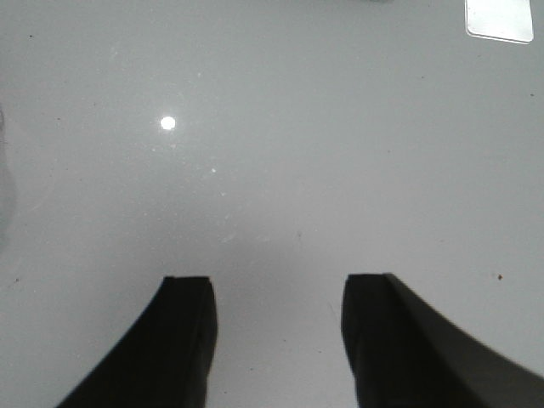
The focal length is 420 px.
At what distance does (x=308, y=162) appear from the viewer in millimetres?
342

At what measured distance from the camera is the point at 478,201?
338 millimetres

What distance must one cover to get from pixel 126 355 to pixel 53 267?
10.07 inches

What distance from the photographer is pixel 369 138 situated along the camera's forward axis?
0.354 meters

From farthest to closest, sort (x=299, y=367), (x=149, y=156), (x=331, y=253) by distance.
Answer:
(x=149, y=156) > (x=331, y=253) > (x=299, y=367)

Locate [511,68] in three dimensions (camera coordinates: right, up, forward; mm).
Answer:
(224, 116, 390)

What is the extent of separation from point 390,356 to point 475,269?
10.43 inches

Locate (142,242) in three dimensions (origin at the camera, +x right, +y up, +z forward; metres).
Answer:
(-0.094, -0.036, 0.311)

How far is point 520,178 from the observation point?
1.138 ft

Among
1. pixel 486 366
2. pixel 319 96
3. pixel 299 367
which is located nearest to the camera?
pixel 486 366

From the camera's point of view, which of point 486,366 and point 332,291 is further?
point 332,291

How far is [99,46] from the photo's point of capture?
1.229 ft

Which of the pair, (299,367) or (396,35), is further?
(396,35)

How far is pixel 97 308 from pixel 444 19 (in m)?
0.398

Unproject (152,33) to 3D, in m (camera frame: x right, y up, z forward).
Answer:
(-0.106, 0.146, 0.383)

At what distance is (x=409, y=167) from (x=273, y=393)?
202 mm

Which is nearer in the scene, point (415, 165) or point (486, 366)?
point (486, 366)

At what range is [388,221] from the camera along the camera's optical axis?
32.7cm

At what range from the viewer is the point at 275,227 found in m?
0.320

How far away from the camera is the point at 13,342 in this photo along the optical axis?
28.1 centimetres

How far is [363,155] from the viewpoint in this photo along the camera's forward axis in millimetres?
348

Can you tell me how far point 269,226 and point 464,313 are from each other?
154mm

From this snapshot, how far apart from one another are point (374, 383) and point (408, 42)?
0.373 meters
